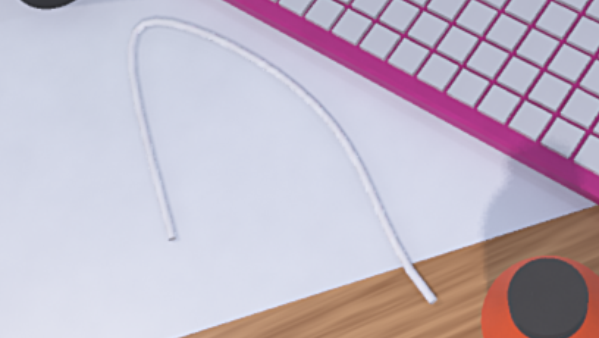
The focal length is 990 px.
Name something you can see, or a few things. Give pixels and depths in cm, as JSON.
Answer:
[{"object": "keyboard", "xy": [508, 30], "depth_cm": 52.1}, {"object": "bottle", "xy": [549, 335], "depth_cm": 35.6}]

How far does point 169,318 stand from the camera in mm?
522

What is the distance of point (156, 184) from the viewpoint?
0.550 meters

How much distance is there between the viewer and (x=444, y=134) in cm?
52.5

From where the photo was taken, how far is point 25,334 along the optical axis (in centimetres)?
53.9

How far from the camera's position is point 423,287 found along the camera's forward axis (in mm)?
490
